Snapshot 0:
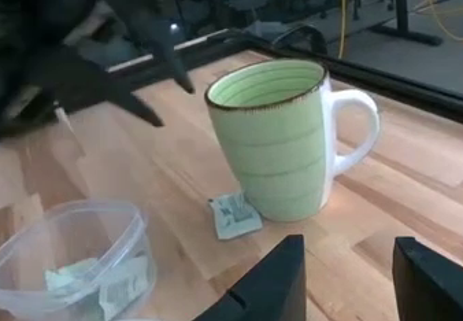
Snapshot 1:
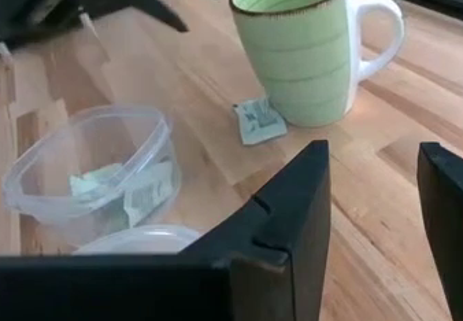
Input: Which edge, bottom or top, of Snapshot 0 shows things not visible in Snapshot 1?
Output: top
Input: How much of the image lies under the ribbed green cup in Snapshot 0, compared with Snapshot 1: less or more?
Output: less
